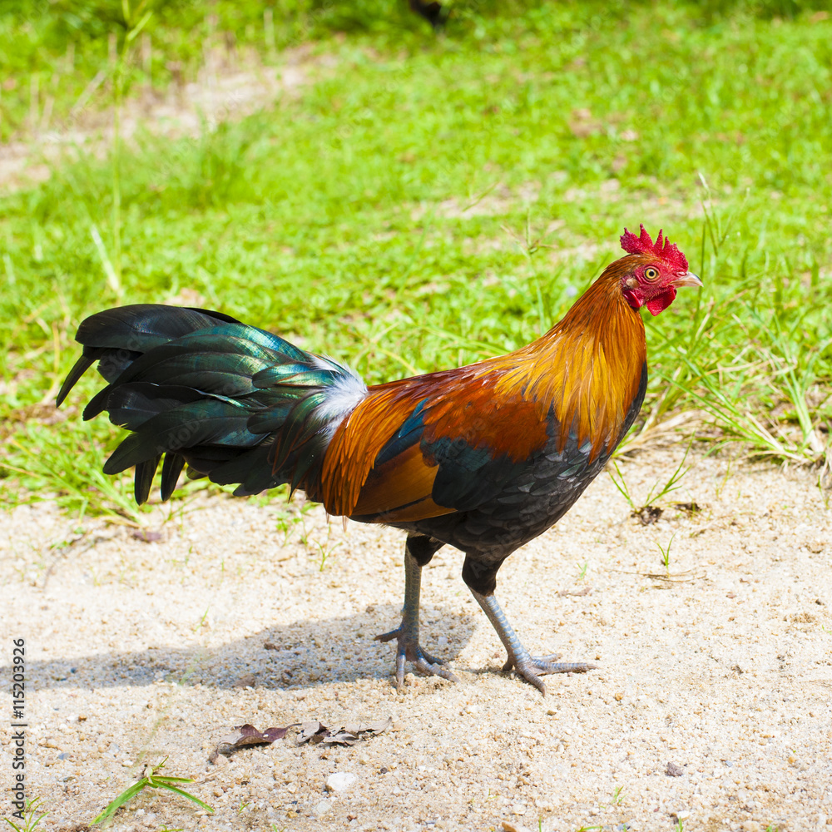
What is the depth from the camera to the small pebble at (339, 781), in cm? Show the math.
Opposite edges: (326, 780), (355, 782)
Actual size across the view: about 9.0 cm
Size in the image = sqrt((355 - 326)^2 + (782 - 780)^2) = 29 px
Focal length: about 810 px
Distance = focal length * actual size / size in the image = 810 * 9.0 / 29 = 251.4 cm
